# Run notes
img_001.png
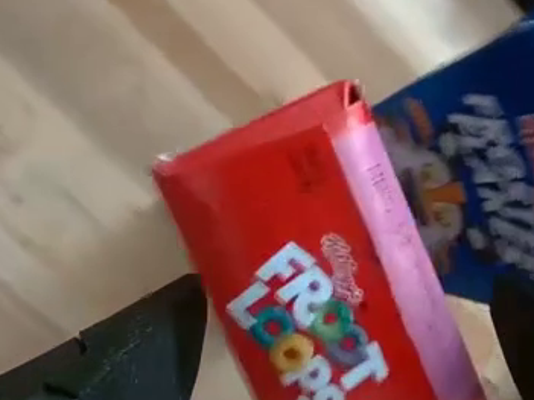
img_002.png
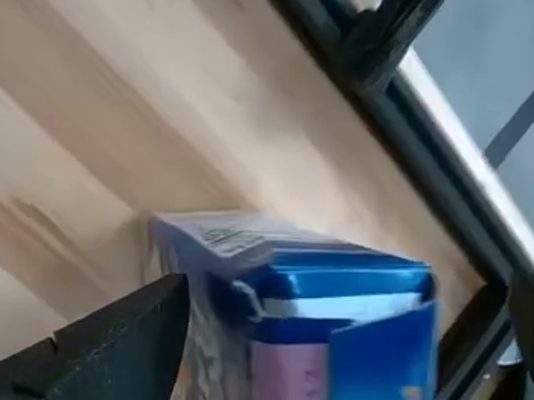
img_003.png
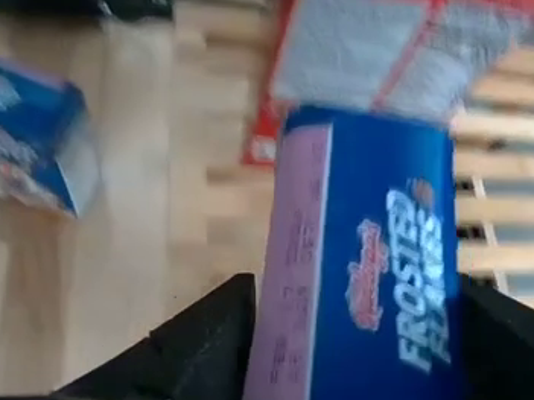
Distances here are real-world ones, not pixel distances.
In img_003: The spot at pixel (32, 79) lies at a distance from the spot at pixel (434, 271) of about 25.9cm.
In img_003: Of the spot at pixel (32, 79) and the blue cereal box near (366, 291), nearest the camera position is the blue cereal box near (366, 291).
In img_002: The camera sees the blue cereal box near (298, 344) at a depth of 8.2cm.
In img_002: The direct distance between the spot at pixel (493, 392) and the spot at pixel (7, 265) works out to 23.5cm.
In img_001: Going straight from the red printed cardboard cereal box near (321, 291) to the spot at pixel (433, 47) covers 18.3cm.
